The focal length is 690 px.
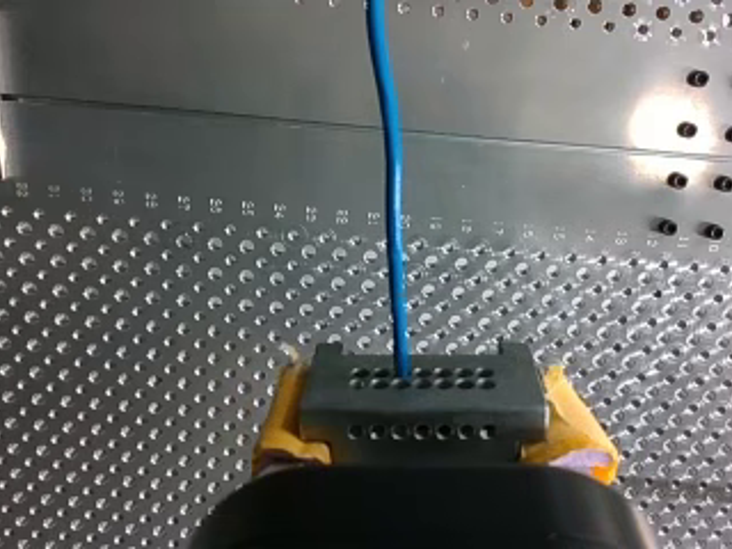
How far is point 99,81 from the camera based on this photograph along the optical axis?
427 millimetres

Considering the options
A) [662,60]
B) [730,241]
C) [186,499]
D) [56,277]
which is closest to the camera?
[662,60]

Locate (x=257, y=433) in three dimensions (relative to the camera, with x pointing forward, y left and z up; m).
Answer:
(0.489, 0.076, -0.112)

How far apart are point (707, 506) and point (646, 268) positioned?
0.630ft

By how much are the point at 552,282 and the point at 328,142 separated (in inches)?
6.69

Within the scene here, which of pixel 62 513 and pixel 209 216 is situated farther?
pixel 62 513

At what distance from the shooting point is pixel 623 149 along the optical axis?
42.2 centimetres

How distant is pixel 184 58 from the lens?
42.0 cm

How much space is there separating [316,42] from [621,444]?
338mm

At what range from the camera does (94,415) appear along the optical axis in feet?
1.608

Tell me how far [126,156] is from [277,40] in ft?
0.388

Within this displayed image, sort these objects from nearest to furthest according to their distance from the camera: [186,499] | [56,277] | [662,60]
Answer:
[662,60] < [56,277] < [186,499]

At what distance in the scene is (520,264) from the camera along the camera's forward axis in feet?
1.457

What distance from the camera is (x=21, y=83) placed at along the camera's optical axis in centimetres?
43.0

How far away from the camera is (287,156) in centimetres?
43.3

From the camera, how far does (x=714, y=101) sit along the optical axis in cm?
40.8

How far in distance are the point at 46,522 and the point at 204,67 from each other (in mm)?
351

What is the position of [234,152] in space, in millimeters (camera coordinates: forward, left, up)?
(434, 81, 75)

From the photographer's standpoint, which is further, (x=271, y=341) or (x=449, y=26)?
(x=271, y=341)

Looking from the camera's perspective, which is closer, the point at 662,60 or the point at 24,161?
the point at 662,60

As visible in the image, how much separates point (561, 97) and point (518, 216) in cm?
7.6

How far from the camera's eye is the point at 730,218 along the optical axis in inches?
16.82

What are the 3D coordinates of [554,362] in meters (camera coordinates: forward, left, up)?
(0.462, -0.129, -0.060)
